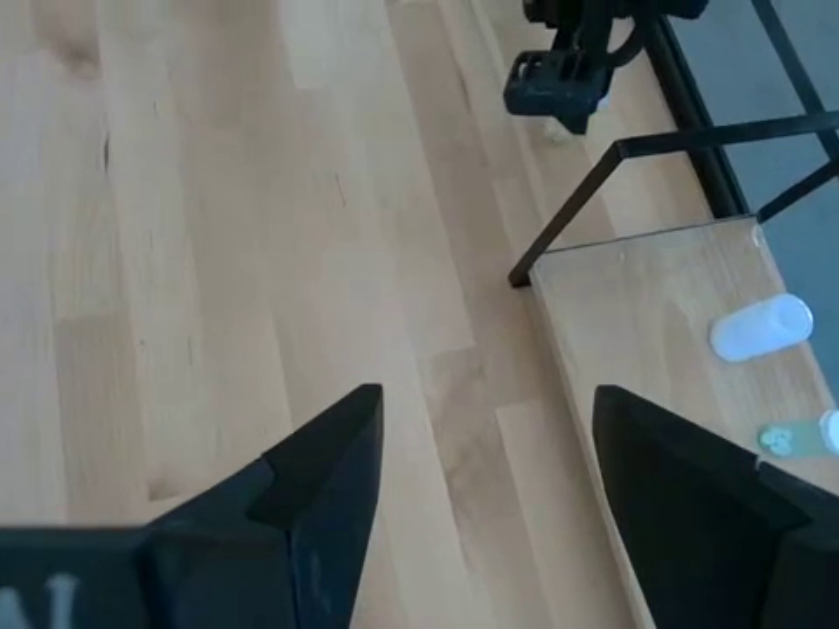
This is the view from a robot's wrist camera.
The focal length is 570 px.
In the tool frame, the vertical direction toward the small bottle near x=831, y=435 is down.
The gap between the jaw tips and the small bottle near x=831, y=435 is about 13 in.
